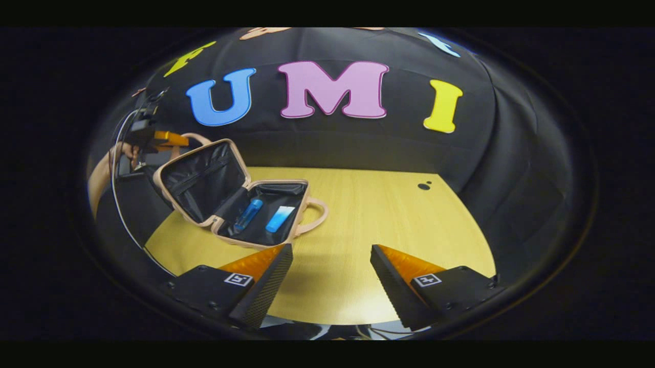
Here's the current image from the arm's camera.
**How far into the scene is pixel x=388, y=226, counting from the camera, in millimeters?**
418 mm

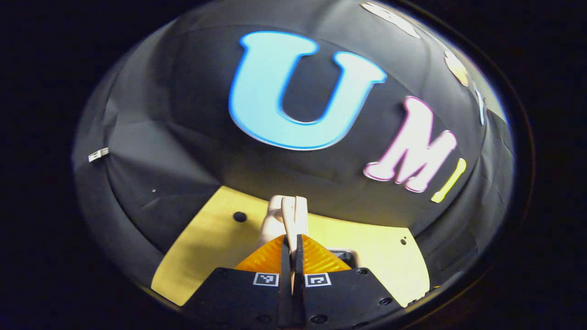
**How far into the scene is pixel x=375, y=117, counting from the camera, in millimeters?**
308 mm

